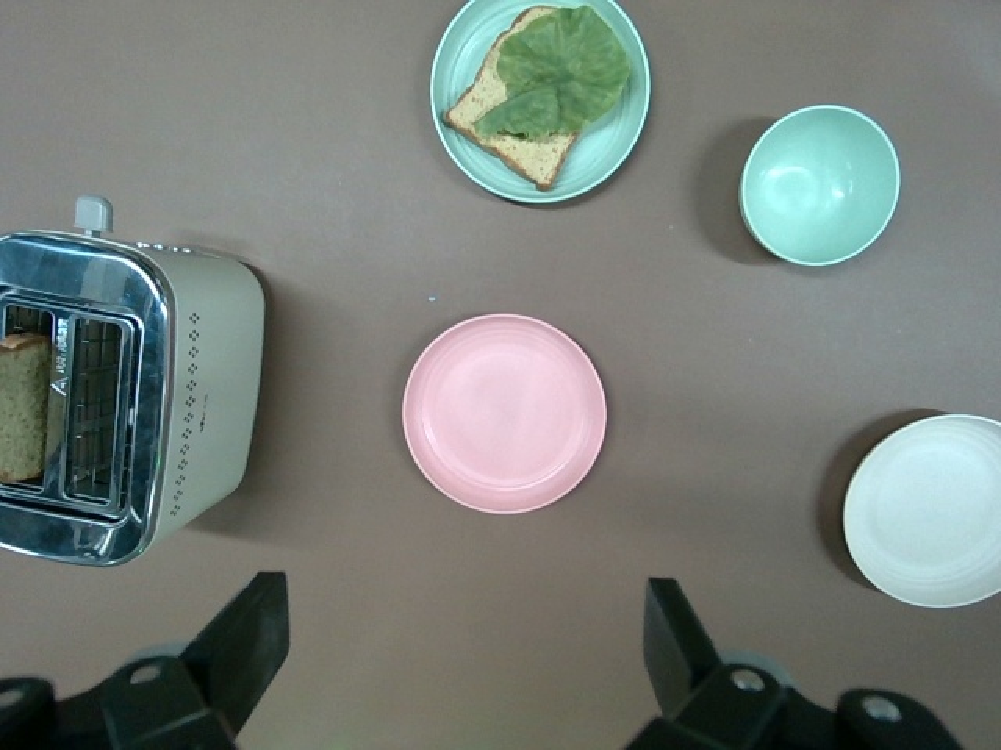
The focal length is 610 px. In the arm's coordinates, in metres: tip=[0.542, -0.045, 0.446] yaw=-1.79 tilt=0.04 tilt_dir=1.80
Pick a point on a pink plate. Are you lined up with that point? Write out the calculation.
Pink plate: at (505, 397)
Going straight down, the gripper lands at: (512, 396)
Offset right in the picture ≈ -0.006 m
Offset up in the picture ≈ -0.001 m
Picture right, in the arm's axes = (cos(yaw), sin(yaw)) = (cos(-1.79), sin(-1.79)) = (-0.217, -0.976)
Picture up, in the arm's axes = (-sin(yaw), cos(yaw)) = (0.976, -0.217)
Move = offset right × picture right + offset up × picture up = -0.006 × (-0.217, -0.976) + (-0.001) × (0.976, -0.217) = (0.000, 0.006) m
New position = tip + move = (0.542, -0.045) + (0.000, 0.006) = (0.542, -0.039) m
Length of the move = √(0.000² + 0.006²) = 0.006 m
Lined up (within 0.02 m)? 0.006 < 0.02, so yes
